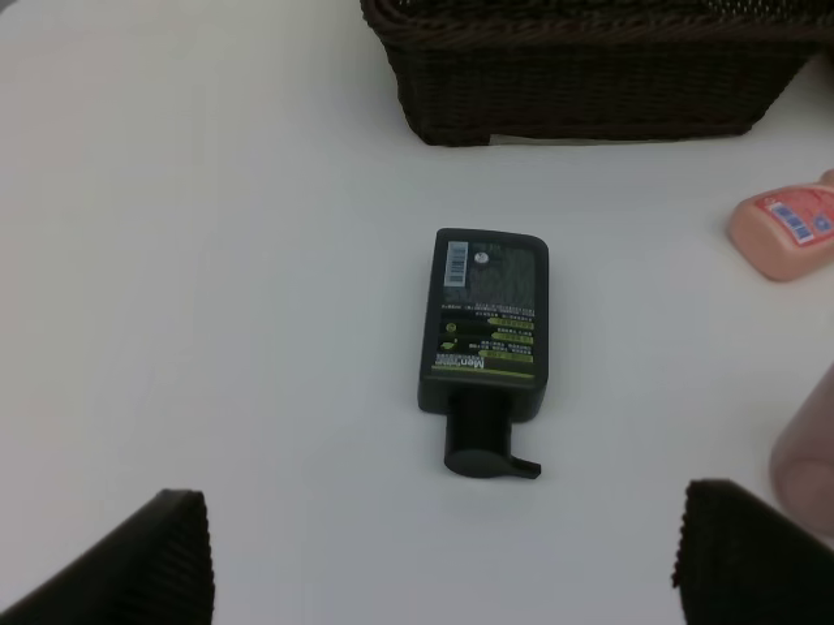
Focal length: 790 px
Prompt: Can the hand, opened 3.8 cm, get around the pump bottle located at <485, 323>?
Response: No.

Prompt: Which of these is closer to the viewer: the pink bottle located at <786, 229> or the cup?
Response: The cup.

Prompt: distance camera the pump bottle located at <485, 323>
Response: 40.4 cm.

